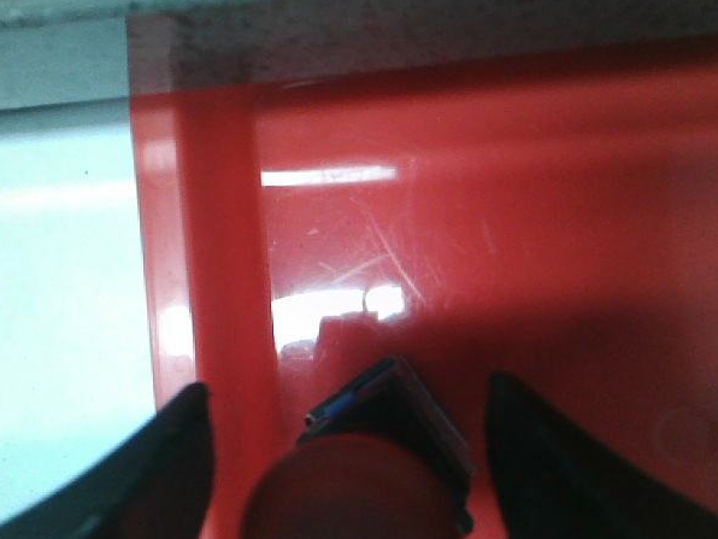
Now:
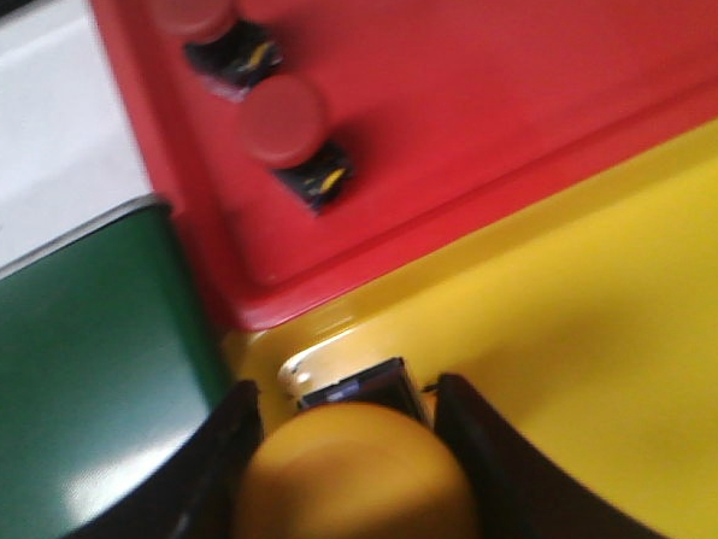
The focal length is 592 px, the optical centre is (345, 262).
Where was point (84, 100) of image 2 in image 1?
[119, 328]
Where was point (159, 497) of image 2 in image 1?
on the gripper
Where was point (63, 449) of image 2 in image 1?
out of view
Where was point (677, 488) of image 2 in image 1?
out of view
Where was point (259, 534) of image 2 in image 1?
on the gripper
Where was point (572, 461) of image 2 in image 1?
out of view
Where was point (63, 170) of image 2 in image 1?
[51, 438]
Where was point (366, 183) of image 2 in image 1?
out of view
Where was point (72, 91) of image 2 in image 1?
[103, 301]
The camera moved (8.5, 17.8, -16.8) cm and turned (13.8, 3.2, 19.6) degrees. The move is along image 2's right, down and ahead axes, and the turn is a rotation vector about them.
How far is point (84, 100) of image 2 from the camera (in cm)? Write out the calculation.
Same point in image 1: (119, 328)
Lens distortion: small
With the camera's turn undone = (119, 328) rotated by (-13.8, -3.2, -19.6) degrees = (127, 568)
Parallax in y = 568 − 100 = 468 px
Pixels from centre = 568 − 262 = 306 px
Depth = (focal length × move down − pixels from centre × move ahead) / parallax = (592 × 17.8 − 306 × (-16.8)) / 468 = (10537.6 − (-5140.8)) / 468 = 15678.4 / 468 = 33.5 cm
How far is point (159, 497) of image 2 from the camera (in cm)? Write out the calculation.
Same point in image 1: it moves with the camera, so can't triangulate
Depth ≈ 7.5 cm
